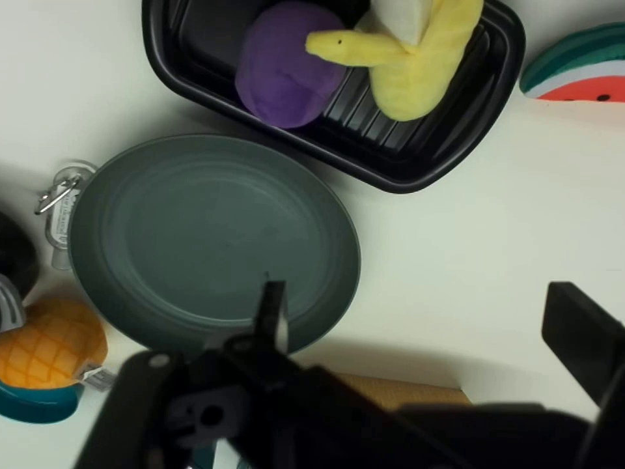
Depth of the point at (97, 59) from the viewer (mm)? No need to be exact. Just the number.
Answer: 354
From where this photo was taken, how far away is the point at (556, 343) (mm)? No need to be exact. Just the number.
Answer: 149
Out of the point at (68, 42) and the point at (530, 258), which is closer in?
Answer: point at (68, 42)
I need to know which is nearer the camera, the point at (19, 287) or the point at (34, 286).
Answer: point at (19, 287)
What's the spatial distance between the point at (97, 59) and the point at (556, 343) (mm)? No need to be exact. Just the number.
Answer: 352
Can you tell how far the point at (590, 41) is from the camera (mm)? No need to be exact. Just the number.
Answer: 318
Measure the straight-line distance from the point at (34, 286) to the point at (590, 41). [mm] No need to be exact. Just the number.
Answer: 513
